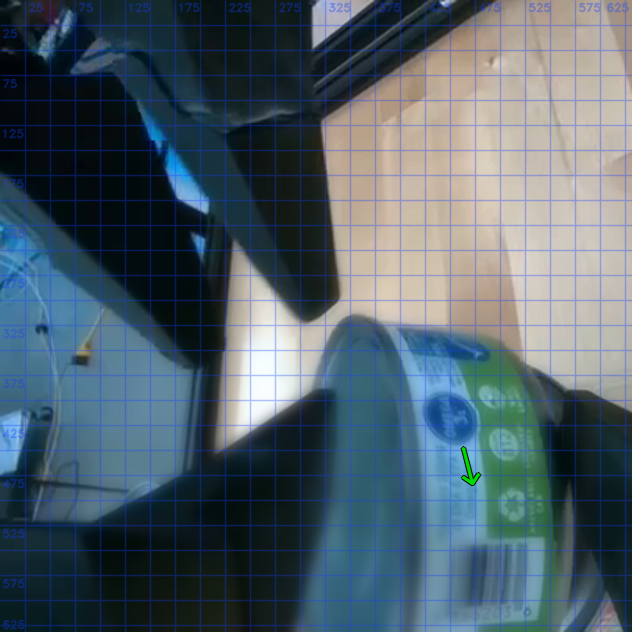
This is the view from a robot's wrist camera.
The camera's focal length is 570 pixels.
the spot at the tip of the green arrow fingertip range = 1.6 centimeters.
